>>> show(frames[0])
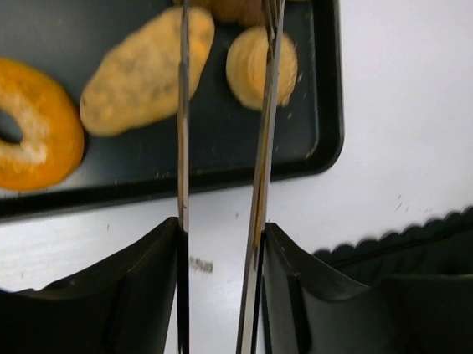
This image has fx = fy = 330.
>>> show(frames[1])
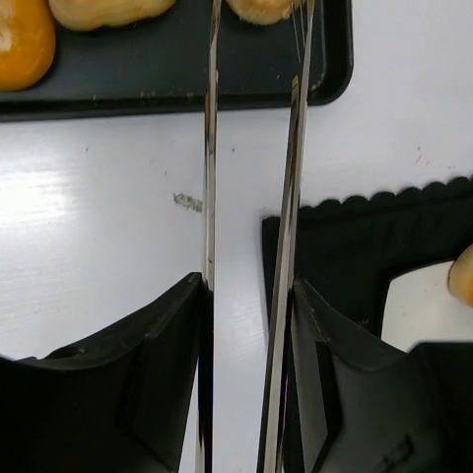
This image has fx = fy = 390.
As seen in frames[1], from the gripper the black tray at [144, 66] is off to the left.
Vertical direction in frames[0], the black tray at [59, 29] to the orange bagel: down.
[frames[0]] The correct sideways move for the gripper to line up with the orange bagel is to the left.
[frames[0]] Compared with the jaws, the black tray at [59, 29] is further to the left in the image.
